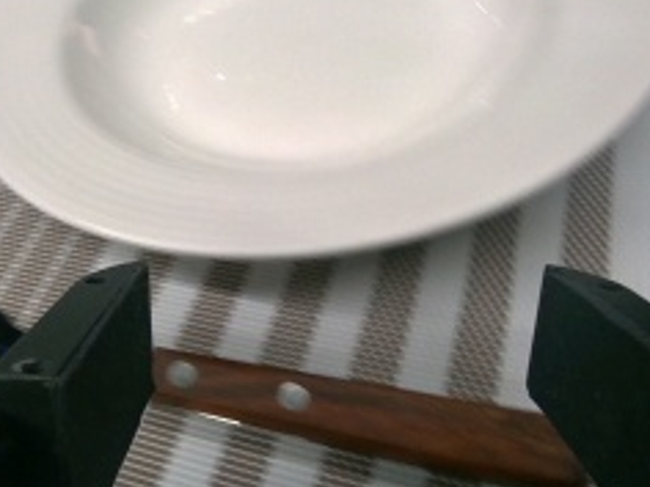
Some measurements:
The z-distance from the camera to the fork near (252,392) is 14 cm.
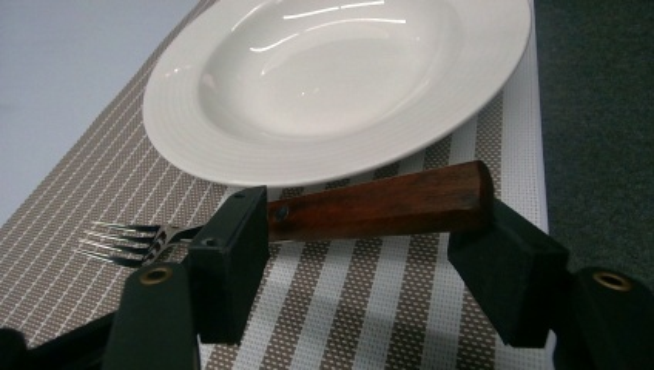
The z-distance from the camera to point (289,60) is 23 cm.
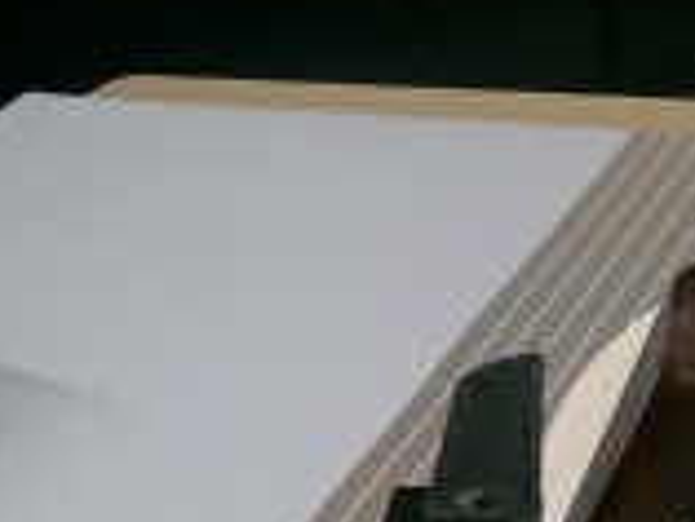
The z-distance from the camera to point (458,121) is 56 cm.
